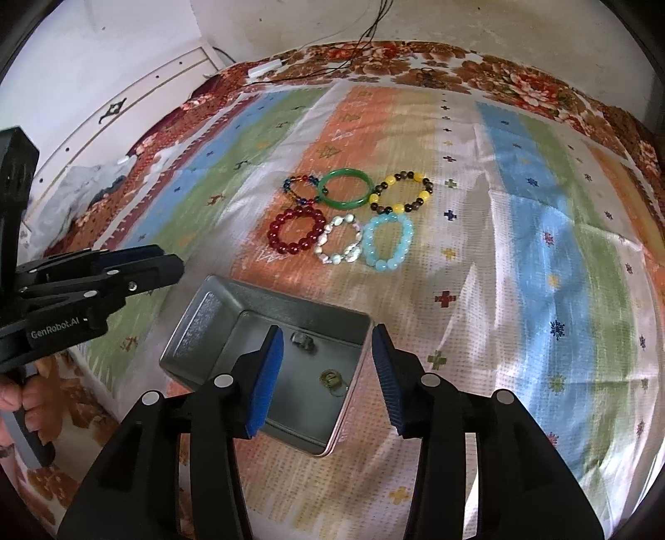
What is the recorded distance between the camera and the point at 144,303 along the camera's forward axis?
0.265 m

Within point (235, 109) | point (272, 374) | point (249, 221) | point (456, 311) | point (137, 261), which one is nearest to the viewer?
point (272, 374)

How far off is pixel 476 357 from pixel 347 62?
920 millimetres

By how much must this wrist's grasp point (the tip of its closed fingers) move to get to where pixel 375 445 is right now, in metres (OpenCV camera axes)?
(0.032, 0.094, 0.030)

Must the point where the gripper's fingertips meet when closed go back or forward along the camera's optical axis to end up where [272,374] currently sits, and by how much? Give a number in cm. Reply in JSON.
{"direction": "back", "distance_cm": 3.8}

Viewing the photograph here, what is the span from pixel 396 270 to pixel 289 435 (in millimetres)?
179

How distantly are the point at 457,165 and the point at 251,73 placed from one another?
93.0 cm

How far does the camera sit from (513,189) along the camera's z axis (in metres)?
0.276

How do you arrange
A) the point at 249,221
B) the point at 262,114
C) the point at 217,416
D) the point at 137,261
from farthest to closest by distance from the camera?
the point at 262,114, the point at 249,221, the point at 137,261, the point at 217,416

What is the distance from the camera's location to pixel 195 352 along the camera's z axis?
0.188m

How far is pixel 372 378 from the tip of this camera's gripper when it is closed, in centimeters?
8.6

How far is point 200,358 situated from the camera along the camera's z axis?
0.635 ft

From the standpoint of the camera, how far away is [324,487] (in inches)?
5.60

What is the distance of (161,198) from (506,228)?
0.570 metres

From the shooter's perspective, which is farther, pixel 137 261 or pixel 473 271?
pixel 473 271

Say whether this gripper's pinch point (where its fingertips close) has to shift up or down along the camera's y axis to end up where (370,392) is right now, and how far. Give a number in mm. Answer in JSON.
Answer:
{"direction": "down", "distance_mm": 59}

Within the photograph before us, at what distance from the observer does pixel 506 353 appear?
0.562ft

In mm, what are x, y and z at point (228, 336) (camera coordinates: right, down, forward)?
(-100, 63, 228)

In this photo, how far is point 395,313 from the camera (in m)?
0.221

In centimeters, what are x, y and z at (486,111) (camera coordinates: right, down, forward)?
(35.8, -37.1, 42.1)

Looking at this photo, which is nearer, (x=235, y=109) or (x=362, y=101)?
(x=362, y=101)

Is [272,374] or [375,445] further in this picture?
[375,445]

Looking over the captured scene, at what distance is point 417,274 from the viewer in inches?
9.51

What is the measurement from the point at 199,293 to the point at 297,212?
0.168 meters

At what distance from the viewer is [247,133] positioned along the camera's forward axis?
0.476m

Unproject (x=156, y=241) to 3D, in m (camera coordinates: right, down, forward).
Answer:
(-0.277, -0.049, 0.334)

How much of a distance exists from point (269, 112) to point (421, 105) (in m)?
0.359
